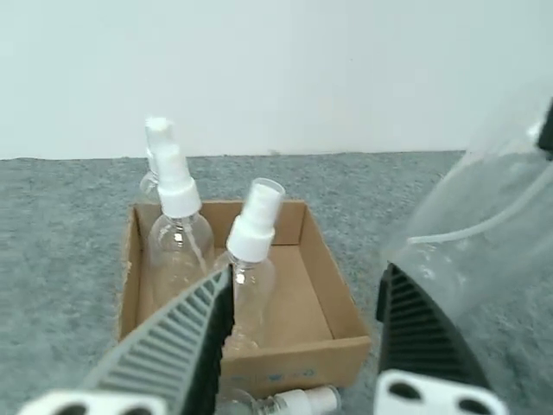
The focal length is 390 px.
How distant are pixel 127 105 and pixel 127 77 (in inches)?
1.35

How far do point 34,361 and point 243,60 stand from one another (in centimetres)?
36.1

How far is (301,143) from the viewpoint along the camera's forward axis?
0.552 meters

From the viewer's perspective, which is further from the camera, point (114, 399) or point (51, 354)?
point (51, 354)

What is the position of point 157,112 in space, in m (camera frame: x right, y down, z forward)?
(-0.142, -0.117, 0.473)

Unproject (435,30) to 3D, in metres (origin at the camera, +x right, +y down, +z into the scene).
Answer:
(0.196, -0.219, 0.479)

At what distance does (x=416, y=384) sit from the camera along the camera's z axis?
74 mm

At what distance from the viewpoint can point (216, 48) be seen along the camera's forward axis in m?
0.442

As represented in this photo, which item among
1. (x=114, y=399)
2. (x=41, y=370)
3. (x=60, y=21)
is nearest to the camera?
(x=114, y=399)

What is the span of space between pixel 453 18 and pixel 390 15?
82mm

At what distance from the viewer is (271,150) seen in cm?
54.7

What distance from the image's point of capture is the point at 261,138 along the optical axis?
0.530 metres

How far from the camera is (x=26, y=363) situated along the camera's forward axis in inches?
10.86

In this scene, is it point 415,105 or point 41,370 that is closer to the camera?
point 41,370

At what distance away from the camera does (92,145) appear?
0.481 meters

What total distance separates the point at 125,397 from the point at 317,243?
275 millimetres

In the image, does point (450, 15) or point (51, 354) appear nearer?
point (51, 354)

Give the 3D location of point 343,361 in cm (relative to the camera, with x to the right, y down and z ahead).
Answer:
(4.6, 10.2, 26.3)

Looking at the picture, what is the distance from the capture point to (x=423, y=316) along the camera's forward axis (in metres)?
0.099

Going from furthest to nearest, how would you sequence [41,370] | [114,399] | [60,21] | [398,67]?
[398,67] > [60,21] > [41,370] > [114,399]

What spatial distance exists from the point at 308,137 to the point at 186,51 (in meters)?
0.199

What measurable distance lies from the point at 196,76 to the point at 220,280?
0.390 metres

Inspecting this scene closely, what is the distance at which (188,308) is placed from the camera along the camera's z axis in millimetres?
104
